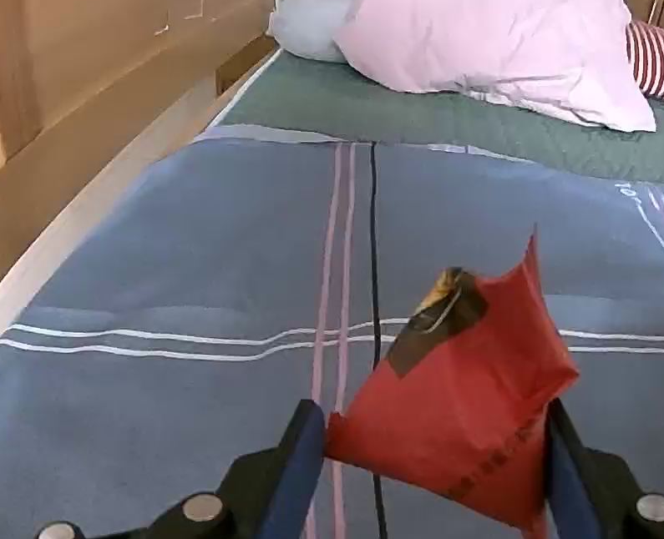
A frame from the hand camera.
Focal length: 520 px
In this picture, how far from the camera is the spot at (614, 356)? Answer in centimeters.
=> Roughly 31.0 cm.
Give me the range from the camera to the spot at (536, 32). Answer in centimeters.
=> Close to 64.3 cm.
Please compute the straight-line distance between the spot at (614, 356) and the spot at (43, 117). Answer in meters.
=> approx 0.444 m
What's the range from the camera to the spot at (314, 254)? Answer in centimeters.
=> Close to 38.2 cm.
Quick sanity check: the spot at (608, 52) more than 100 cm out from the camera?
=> no
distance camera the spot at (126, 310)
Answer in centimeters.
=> Close to 33.1 cm.
